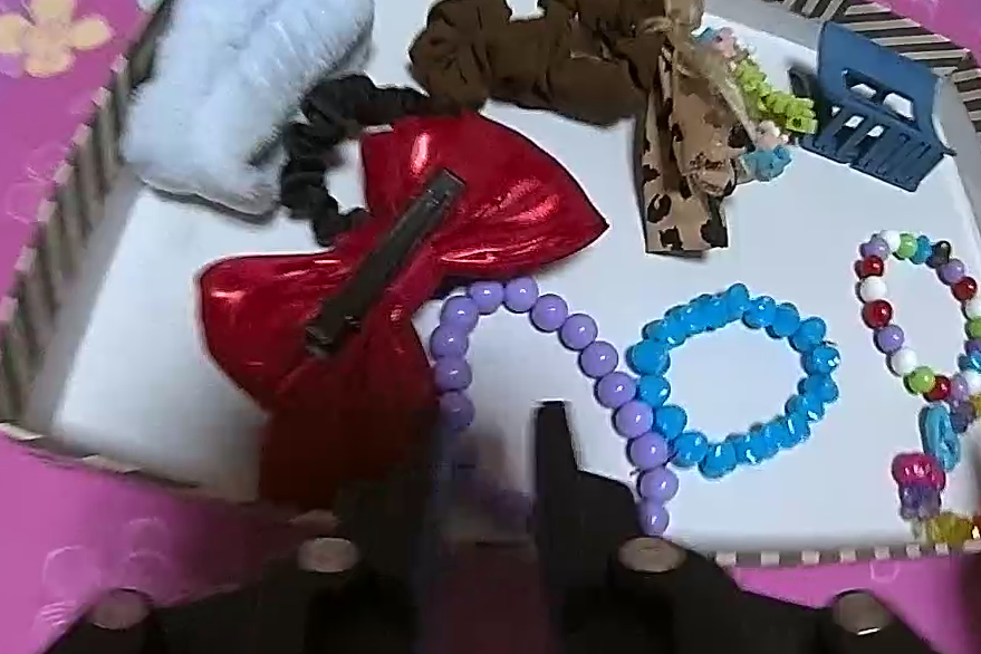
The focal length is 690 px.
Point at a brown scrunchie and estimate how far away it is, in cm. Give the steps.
Location: (583, 59)
Edge pixels: (409, 53), (663, 43)
Size in pixels = sqrt((663 - 409)**2 + (53 - 43)**2) = 254 px
True size ~ 8.1 cm
Distance = focal length * true size / size in pixels = 690 * 8.1 / 254 = 22.0 cm
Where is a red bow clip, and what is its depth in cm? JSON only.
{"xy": [347, 396], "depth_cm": 14.2}
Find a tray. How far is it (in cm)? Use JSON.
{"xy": [99, 372], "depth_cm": 14.8}
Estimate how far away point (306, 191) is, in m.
0.170
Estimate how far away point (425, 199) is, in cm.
16.1
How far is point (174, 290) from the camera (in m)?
0.164
